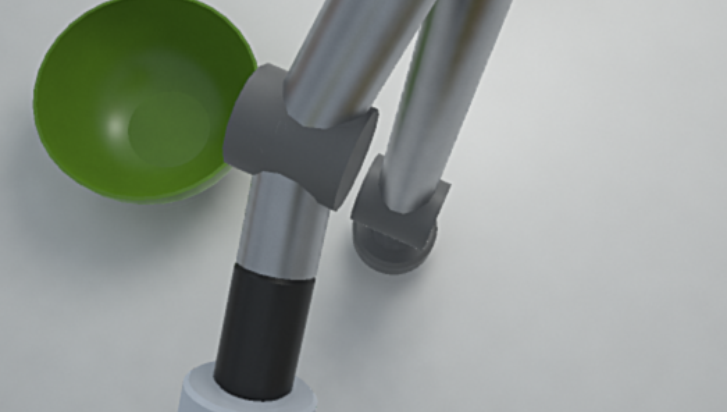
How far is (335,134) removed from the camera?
1.169ft

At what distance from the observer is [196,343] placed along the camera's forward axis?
649 millimetres

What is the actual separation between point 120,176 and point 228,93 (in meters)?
0.125

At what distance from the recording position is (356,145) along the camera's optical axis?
0.359 m

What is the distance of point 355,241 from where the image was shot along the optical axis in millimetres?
649

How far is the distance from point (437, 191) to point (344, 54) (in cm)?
23.9

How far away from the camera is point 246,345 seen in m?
0.381

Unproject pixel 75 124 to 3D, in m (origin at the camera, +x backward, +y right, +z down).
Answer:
(-0.671, -0.260, -0.073)

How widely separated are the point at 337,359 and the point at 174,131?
263mm

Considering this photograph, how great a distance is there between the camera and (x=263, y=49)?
28.89 inches

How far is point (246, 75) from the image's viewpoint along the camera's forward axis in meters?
0.672

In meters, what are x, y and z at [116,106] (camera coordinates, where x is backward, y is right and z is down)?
(-0.703, -0.234, -0.094)

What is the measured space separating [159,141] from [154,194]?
0.064 meters

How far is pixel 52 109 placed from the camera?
2.122 ft
